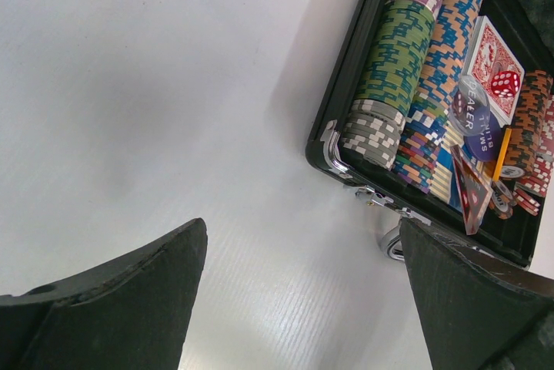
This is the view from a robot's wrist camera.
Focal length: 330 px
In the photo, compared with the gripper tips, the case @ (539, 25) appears higher.
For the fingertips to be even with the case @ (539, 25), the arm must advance 236 mm.
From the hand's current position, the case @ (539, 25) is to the right.
